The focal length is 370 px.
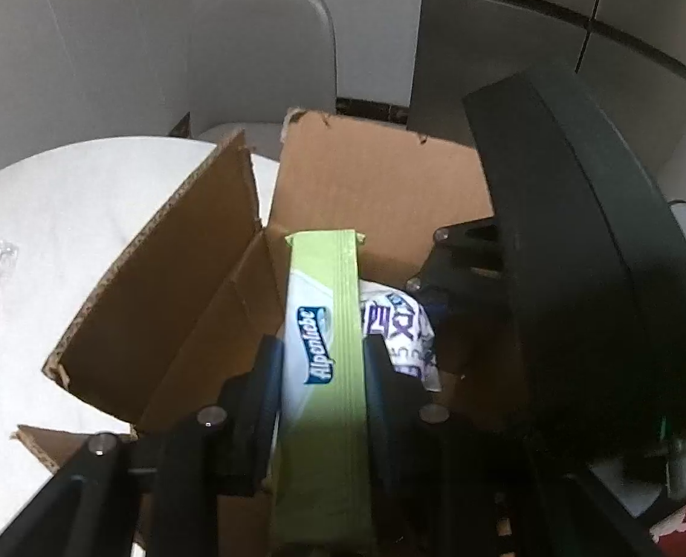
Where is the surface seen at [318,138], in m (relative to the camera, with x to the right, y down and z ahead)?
(-0.012, -0.073, 0.182)

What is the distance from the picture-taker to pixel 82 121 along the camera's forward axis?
3.310 feet

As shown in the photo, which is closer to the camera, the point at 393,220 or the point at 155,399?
the point at 155,399

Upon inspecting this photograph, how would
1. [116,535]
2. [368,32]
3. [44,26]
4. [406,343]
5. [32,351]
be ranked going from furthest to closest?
[368,32] > [44,26] > [32,351] > [406,343] > [116,535]

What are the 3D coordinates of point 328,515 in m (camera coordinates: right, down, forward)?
(-0.003, 0.064, 0.085)

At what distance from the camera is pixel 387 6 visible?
4.199 feet

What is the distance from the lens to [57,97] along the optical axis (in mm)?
853

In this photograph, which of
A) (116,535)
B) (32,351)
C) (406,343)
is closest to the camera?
(116,535)

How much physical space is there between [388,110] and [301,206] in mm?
1783

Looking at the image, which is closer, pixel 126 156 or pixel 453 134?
pixel 126 156

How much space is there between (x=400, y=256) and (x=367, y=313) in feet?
0.211

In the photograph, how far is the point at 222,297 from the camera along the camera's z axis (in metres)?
0.190

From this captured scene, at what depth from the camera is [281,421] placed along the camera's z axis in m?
0.106

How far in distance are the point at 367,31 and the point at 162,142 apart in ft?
4.586

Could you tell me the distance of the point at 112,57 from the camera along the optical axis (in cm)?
102.3

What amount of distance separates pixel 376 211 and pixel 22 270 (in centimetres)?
42.2

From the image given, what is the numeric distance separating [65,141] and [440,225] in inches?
53.33

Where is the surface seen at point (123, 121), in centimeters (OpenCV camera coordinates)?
(-90.0, -63.5, 122.7)

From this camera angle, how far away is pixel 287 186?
0.198m

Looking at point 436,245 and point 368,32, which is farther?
point 368,32

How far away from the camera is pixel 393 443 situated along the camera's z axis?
7.8 centimetres

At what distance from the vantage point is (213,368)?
0.202 meters

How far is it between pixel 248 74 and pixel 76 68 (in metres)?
0.704
